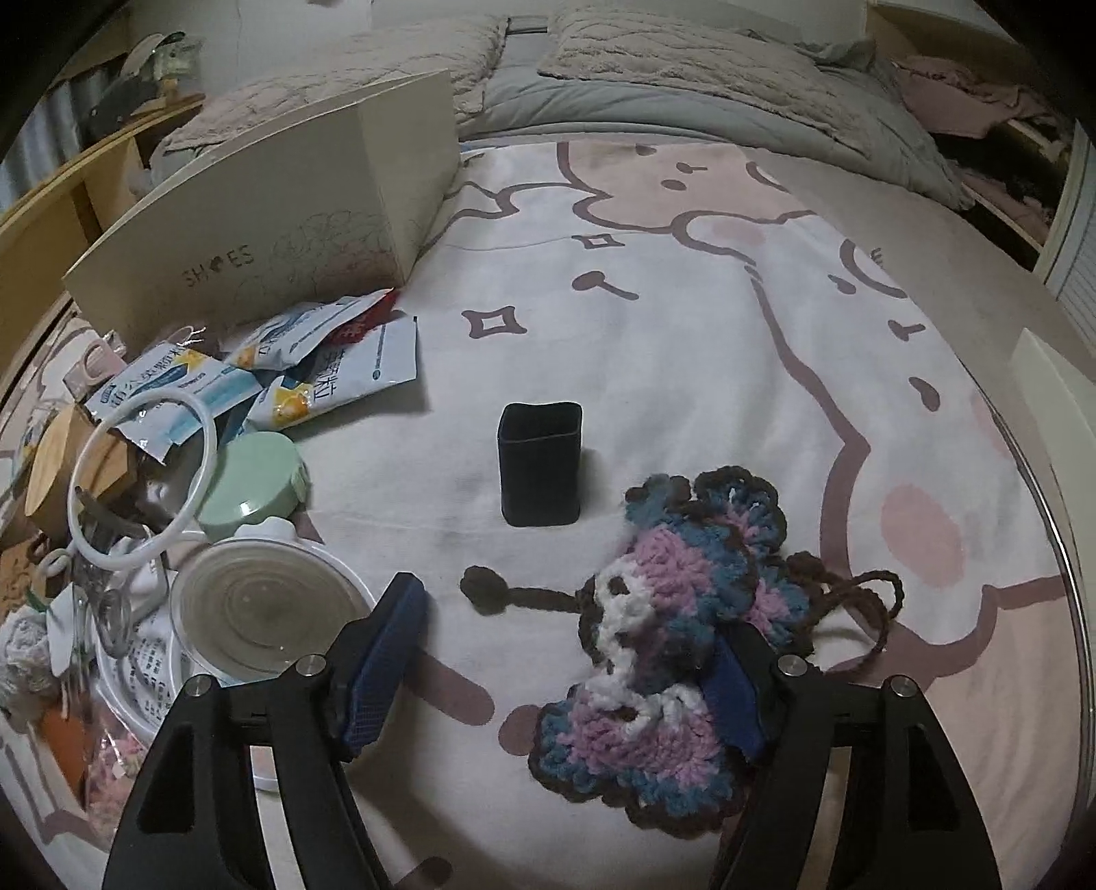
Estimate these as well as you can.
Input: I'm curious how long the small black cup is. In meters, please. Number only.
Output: 0.036
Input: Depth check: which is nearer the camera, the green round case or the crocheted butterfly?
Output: crocheted butterfly
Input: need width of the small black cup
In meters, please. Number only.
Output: 0.022
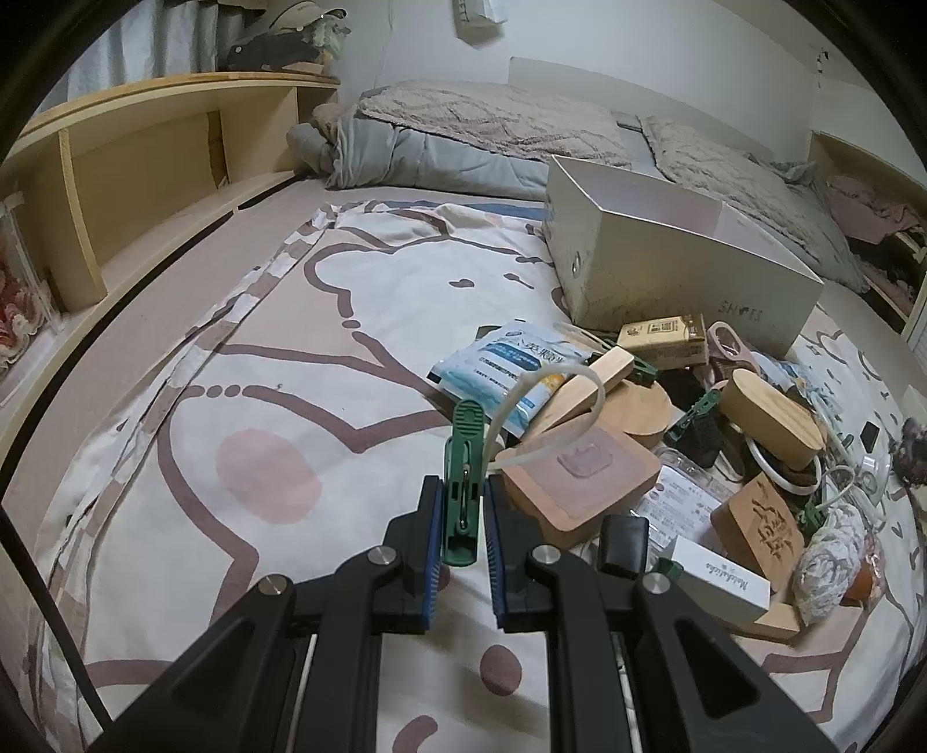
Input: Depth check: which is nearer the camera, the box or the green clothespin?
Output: green clothespin
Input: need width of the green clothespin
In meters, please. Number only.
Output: 0.012
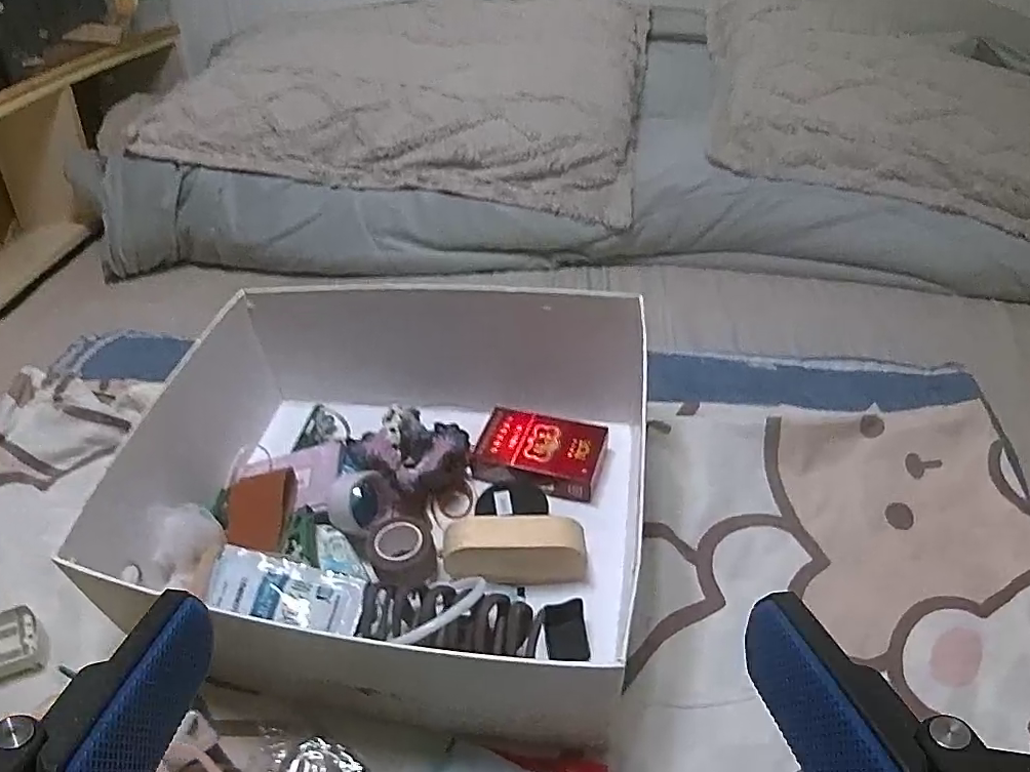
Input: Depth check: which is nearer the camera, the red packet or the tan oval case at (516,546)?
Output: tan oval case
